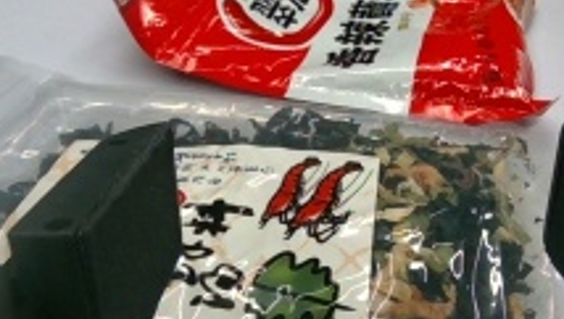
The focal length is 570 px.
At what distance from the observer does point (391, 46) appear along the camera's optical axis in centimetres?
28.6

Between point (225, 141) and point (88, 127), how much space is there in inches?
2.48

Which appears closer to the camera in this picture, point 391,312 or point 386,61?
point 391,312

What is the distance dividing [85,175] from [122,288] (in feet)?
0.06

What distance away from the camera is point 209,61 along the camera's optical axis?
282mm

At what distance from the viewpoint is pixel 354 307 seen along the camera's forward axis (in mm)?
158

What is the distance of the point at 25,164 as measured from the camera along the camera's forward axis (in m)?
0.23

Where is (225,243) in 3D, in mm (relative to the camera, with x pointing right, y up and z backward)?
(-17, -26, -180)

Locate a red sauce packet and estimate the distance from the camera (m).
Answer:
(322, 17), 0.322 m

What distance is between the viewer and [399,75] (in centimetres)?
26.7

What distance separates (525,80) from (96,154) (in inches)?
8.66

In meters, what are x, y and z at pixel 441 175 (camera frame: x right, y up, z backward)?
(0.059, -0.006, -0.205)

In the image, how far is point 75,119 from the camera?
252 millimetres

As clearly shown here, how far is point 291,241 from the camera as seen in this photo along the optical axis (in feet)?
0.58

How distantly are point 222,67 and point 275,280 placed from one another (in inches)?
5.60

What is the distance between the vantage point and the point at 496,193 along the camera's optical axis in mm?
200

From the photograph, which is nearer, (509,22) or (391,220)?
(391,220)

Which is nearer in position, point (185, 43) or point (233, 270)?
point (233, 270)
